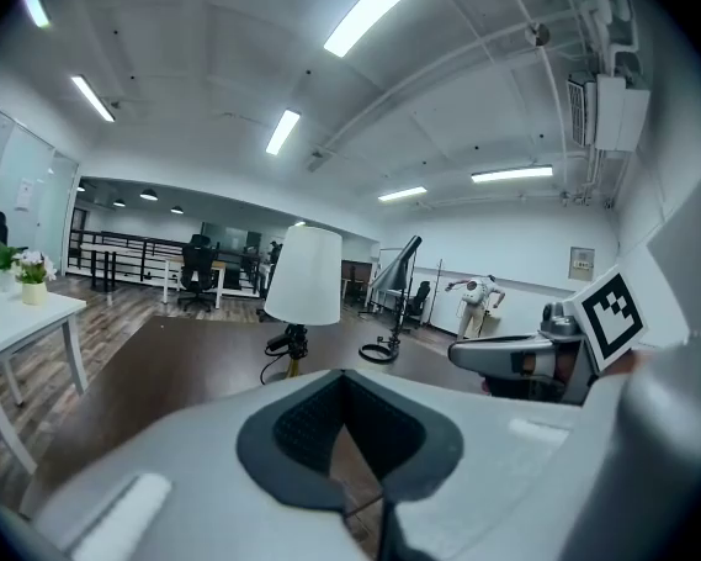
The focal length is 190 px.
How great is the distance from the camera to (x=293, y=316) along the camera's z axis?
299 millimetres

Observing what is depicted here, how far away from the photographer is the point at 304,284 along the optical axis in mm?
306

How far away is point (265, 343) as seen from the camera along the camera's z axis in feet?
1.939

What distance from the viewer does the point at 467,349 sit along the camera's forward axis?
15.6 centimetres

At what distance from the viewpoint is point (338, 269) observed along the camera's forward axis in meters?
0.352

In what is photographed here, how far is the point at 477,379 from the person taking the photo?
1.927ft

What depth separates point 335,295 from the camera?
1.142ft

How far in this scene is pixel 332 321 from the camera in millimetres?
339

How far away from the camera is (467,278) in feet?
11.366
